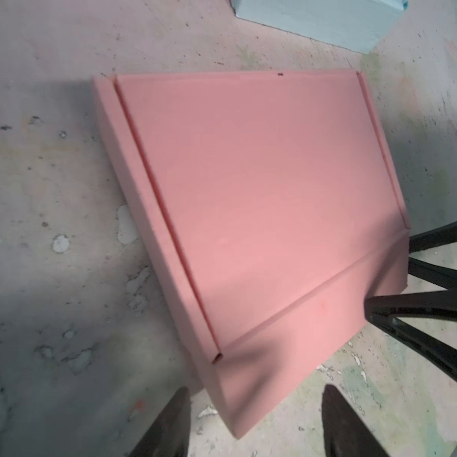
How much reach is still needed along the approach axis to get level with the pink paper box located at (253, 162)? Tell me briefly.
Around 60 mm to go.

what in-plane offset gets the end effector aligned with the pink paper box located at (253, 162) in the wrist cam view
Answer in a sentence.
The move is 1 mm right and 68 mm up.

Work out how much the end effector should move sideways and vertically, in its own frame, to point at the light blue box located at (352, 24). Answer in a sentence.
The alignment correction needed for the light blue box located at (352, 24) in the gripper's own frame is 85 mm right and 149 mm up.

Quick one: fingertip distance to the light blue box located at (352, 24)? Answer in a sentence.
It's 271 mm.

